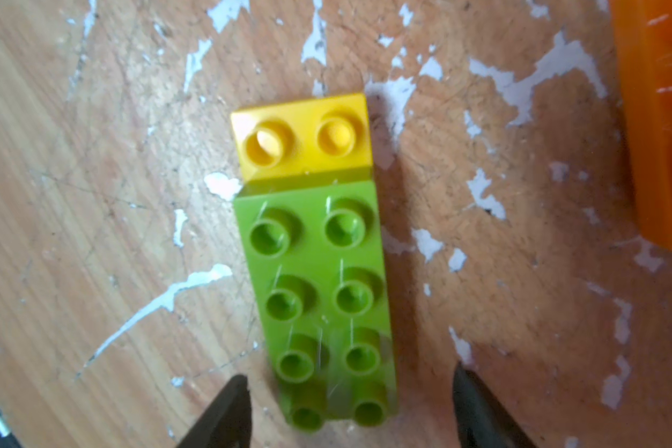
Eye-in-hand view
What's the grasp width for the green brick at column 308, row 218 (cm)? 3.0 cm
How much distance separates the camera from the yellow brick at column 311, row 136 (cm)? 8.4 cm
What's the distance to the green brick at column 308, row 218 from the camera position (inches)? 3.1 in
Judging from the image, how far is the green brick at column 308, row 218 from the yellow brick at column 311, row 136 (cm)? 1.8 cm
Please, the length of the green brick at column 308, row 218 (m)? 0.061 m
